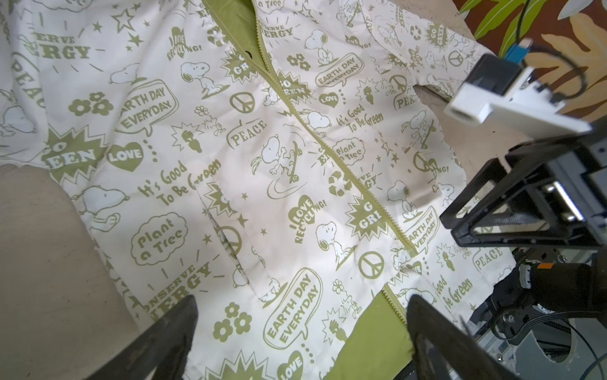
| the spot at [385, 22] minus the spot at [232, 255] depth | 18.2 cm |
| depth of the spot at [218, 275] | 21.0 cm |
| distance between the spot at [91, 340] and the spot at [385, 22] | 57.1 cm |
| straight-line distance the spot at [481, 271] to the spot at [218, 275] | 34.8 cm |
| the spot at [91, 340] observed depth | 17.5 cm |
